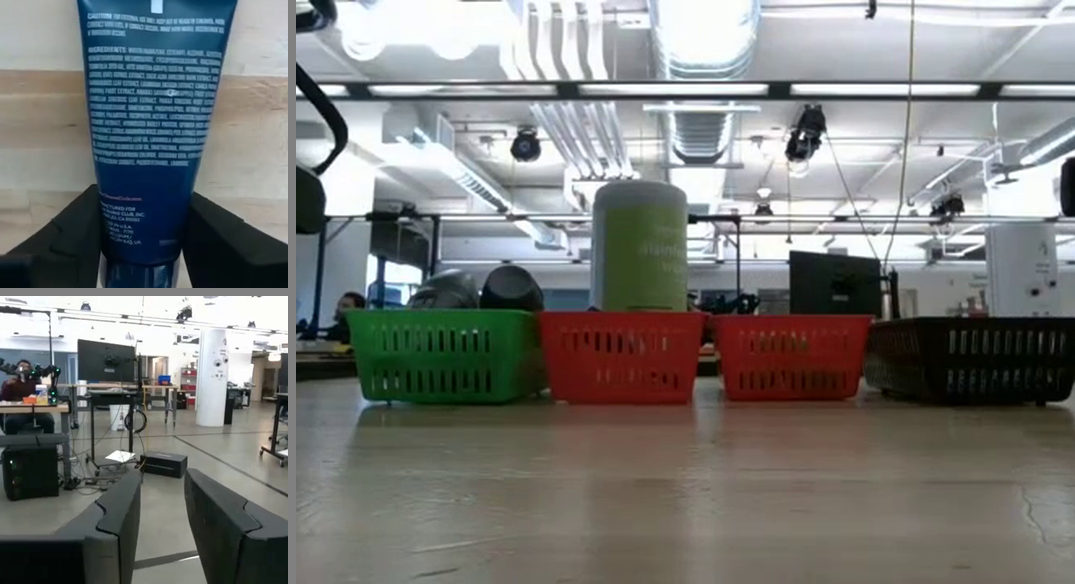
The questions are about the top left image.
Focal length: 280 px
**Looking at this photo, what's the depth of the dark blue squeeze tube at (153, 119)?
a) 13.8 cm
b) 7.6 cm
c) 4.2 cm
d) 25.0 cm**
b) 7.6 cm

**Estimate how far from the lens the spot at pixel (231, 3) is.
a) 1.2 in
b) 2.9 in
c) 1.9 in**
b) 2.9 in

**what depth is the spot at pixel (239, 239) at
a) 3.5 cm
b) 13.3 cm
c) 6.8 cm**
c) 6.8 cm

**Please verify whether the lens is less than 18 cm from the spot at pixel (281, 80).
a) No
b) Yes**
b) Yes

